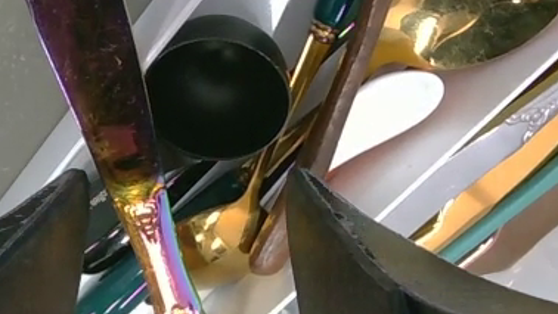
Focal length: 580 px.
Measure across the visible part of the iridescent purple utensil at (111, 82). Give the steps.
True span ≈ 1.5 cm
Edge pixels: (67, 96), (140, 73)
Span in pixels = √((140 − 67)² + (96 − 73)²) = 77 px
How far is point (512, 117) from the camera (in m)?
0.17
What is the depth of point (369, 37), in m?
0.14
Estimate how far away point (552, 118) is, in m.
0.17
